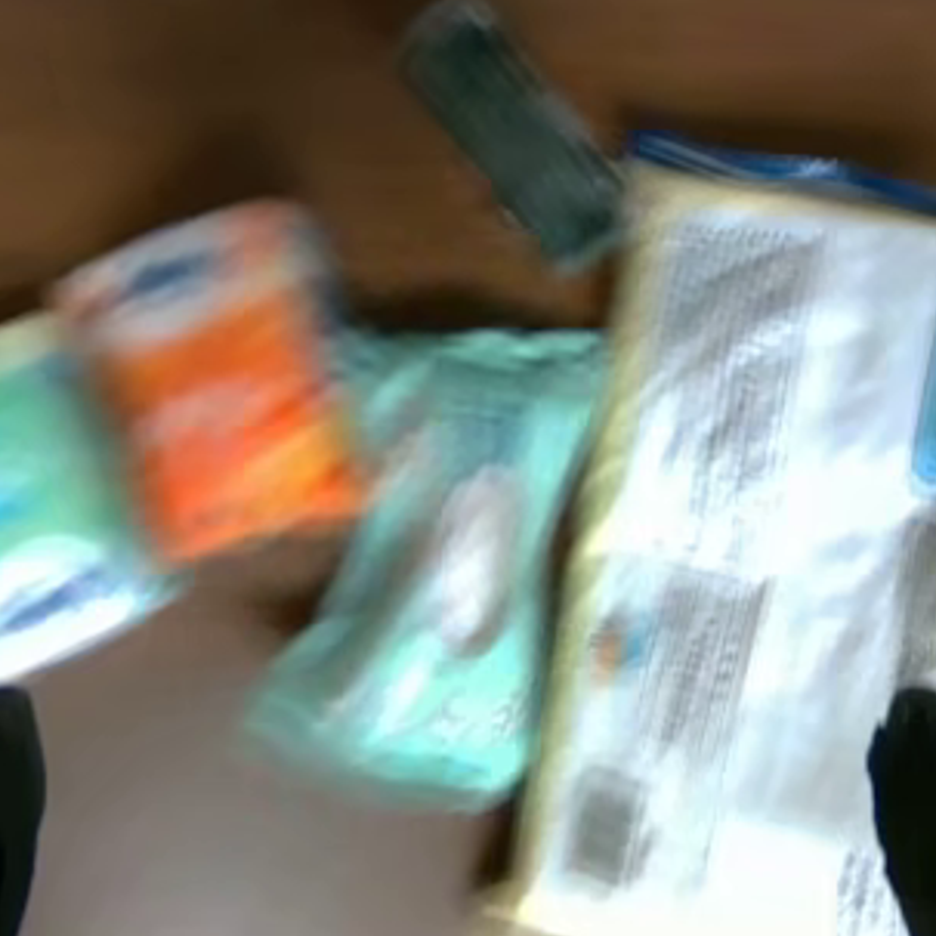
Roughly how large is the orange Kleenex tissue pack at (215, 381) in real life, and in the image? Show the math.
Physical size ≈ 7.4 cm
Opposite edges: (175, 227), (255, 535)
Apparent size = √((255 - 175)² + (535 - 227)²) = 318 px
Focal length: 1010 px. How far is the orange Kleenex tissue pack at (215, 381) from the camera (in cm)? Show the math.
Distance from the camera = focal length × physical size / apparent size = 1010 × 7.4 / 318 = 23.5 cm
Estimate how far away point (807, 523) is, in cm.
23.7
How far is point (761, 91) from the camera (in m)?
0.31
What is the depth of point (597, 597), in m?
0.25
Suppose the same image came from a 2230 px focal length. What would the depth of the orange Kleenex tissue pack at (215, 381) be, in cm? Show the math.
Distance from the camera = focal length × physical size / apparent size = 2230 × 7.4 / 318 = 51.9 cm
